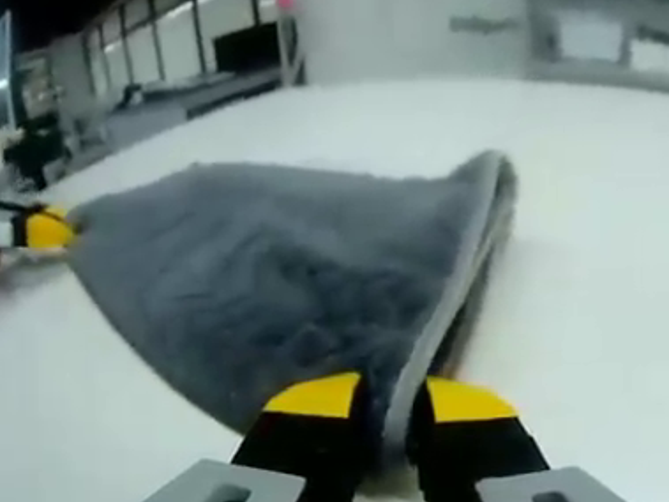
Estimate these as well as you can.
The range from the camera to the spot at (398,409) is 10 centimeters.
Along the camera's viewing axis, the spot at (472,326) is 17 centimeters out.
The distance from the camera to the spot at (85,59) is 455 centimeters.
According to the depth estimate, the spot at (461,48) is 217 centimeters from the camera.
